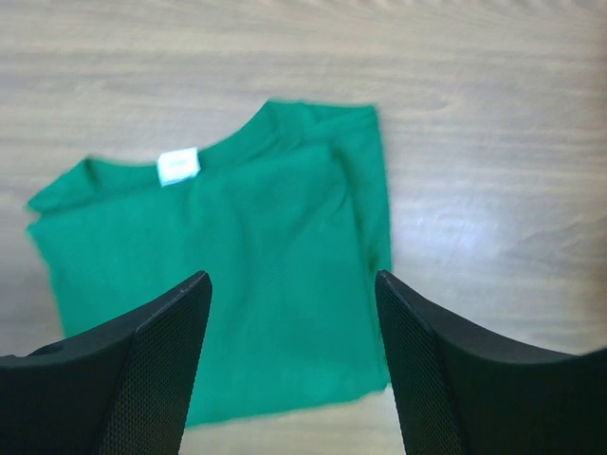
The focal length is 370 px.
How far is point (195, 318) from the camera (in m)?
0.13
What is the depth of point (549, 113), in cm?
26.3
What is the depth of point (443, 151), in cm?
27.2
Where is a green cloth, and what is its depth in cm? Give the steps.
Pixel: (218, 227)
Endpoints: (53, 292), (391, 237)
Apparent span = sqrt((391 - 53)^2 + (292 - 237)^2) = 342 px
Actual span ≈ 25.7 cm
Distance from the camera = focal length * actual span / apparent span = 370 * 25.7 / 342 = 27.8 cm
